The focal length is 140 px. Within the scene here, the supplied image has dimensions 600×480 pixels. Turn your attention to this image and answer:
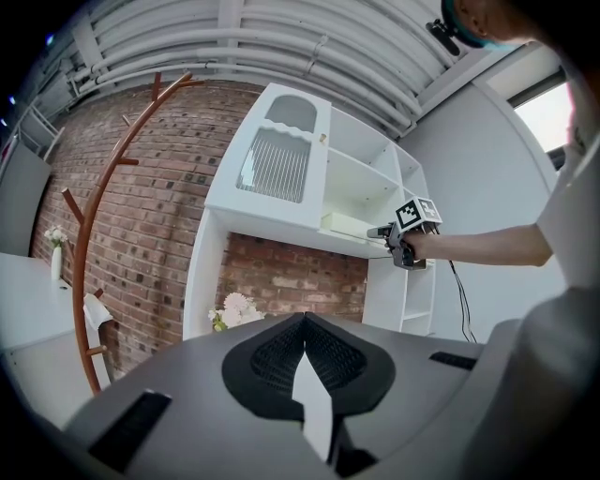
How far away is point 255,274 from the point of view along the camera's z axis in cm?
60.0

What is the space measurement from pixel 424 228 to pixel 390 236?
7.9cm

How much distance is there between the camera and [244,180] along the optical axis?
0.335 meters

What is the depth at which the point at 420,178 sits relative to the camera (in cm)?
68.9

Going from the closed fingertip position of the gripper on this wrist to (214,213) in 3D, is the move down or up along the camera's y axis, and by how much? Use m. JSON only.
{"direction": "up", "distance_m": 0.126}

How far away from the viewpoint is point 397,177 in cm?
56.8

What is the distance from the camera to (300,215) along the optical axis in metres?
0.360

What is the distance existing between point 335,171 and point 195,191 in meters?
0.658

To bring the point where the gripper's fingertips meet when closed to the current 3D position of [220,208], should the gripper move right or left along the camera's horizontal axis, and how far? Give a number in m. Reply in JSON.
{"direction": "left", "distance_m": 0.202}

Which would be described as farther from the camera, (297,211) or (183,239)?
(183,239)

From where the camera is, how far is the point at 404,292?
46.8 centimetres

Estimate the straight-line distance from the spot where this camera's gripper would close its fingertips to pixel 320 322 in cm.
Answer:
2.0

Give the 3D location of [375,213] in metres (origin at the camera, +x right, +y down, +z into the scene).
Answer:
(0.383, -0.145, 0.689)

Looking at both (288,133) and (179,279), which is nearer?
(288,133)

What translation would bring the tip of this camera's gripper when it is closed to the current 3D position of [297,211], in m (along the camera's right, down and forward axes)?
(-0.020, -0.130, 0.250)

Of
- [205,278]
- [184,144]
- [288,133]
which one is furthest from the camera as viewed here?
[184,144]

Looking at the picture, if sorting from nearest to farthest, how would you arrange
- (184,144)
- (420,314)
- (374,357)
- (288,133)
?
(374,357) < (288,133) < (420,314) < (184,144)

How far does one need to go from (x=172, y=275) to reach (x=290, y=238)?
1.813ft

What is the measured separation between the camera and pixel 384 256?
58.7 centimetres

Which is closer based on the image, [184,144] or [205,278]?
[205,278]

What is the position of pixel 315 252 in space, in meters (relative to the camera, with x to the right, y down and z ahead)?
(0.066, 0.059, 0.707)

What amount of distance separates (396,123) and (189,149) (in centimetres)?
166.4

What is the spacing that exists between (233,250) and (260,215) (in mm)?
339

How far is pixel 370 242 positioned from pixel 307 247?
1.045 ft

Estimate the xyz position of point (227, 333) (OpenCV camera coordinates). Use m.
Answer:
(-0.045, 0.056, 0.071)

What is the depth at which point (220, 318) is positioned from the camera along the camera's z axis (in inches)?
12.07

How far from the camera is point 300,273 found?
66.6 cm
